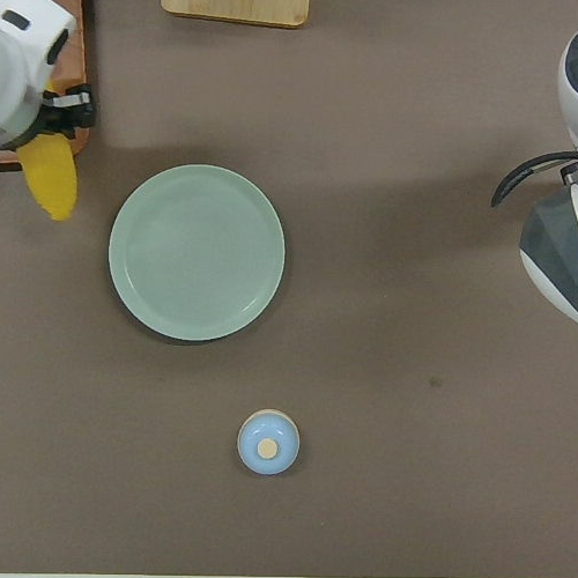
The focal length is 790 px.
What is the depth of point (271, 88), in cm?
86.9
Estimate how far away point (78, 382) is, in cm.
84.0
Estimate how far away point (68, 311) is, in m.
0.84
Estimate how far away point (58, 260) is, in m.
0.85
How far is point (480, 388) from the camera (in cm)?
83.9
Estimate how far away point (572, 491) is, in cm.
82.5
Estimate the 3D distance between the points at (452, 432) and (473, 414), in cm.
2.9
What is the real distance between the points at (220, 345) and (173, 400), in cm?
7.6
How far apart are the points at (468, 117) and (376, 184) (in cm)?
12.4
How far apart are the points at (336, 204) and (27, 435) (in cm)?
40.8
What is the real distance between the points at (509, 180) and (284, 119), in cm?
24.7
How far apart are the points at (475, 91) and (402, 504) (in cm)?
44.6
